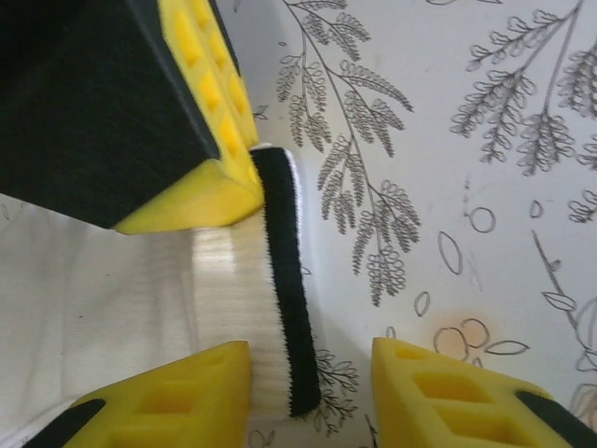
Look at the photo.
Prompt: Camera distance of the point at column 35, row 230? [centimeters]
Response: approximately 17.2 cm

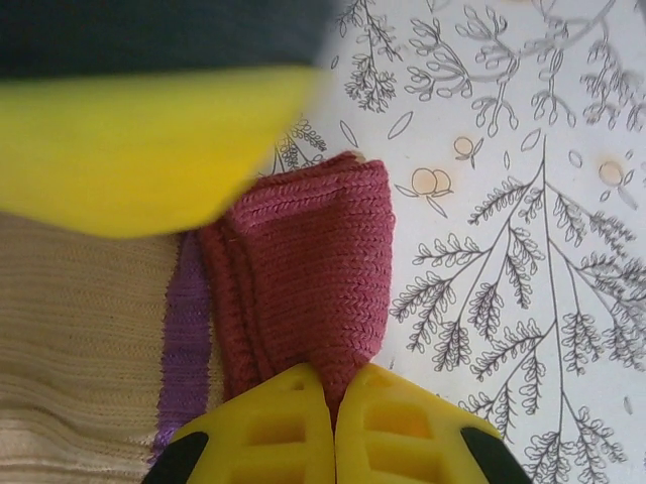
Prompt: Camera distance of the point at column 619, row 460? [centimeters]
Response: approximately 11.5 cm

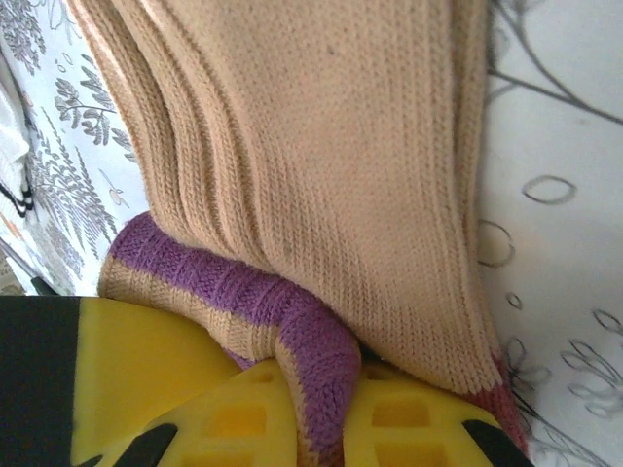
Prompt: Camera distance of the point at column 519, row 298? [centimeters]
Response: approximately 6.6 cm

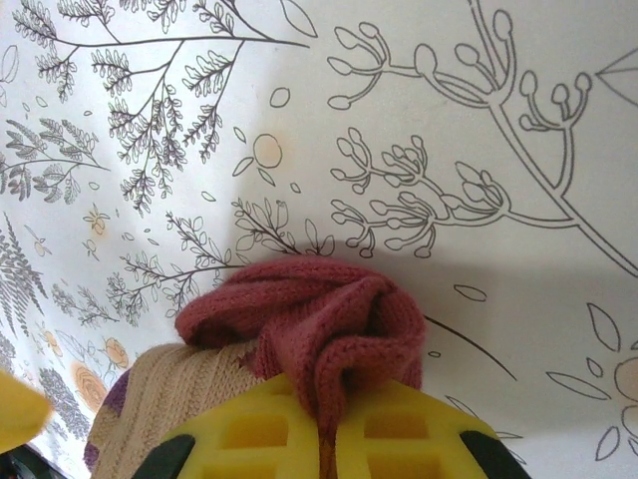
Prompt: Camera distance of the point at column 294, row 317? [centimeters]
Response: approximately 8.6 cm

